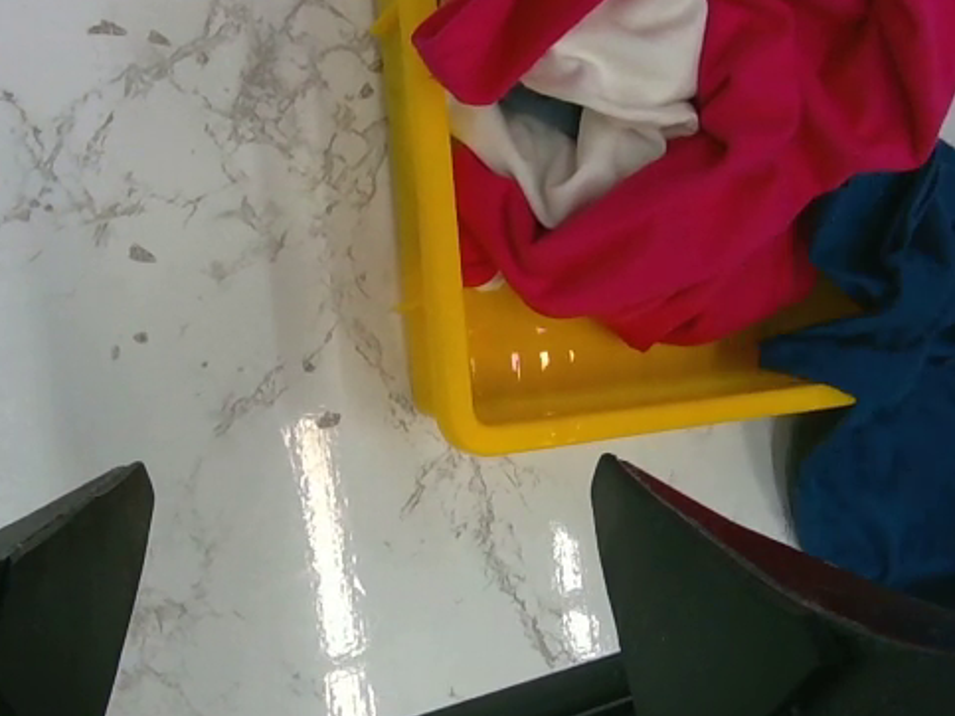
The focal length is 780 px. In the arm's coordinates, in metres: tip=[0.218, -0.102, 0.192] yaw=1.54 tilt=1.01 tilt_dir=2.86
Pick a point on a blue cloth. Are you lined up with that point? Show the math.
Blue cloth: at (894, 499)
Spot straight below the gripper: (211, 466)
Gap right in the picture ≈ 0.402 m
Gap up in the picture ≈ -0.024 m
Picture right, in the arm's axes = (cos(yaw), sin(yaw)) = (cos(1.54), sin(1.54)) = (0.031, 1.000)
Picture up, in the arm's axes = (-sin(yaw), cos(yaw)) = (-1.000, 0.031)
Move = gap right × picture right + gap up × picture up = 0.402 × (0.031, 1.000) + (-0.024) × (-1.000, 0.031) = (0.036, 0.401) m
Target = tip + move = (0.218, -0.102) + (0.036, 0.401) = (0.254, 0.299) m
Distance to move = √(0.036² + 0.401²) = 0.403 m
Lined up (within 0.02 m)? 0.403 ≥ 0.02, so no
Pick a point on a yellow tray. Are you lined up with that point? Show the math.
Yellow tray: at (513, 380)
Spot straight below the gripper: (211, 466)
Gap right in the picture ≈ 0.142 m
Gap up in the picture ≈ 0.039 m
Picture right, in the arm's axes = (cos(yaw), sin(yaw)) = (cos(1.54), sin(1.54)) = (0.031, 1.000)
Picture up, in the arm's axes = (-sin(yaw), cos(yaw)) = (-1.000, 0.031)
Move = gap right × picture right + gap up × picture up = 0.142 × (0.031, 1.000) + 0.039 × (-1.000, 0.031) = (-0.035, 0.143) m
Target = tip + move = (0.218, -0.102) + (-0.035, 0.143) = (0.183, 0.041) m
Distance to move = √((-0.035)² + 0.143²) = 0.147 m
Lined up (within 0.02 m)? 0.147 ≥ 0.02, so no
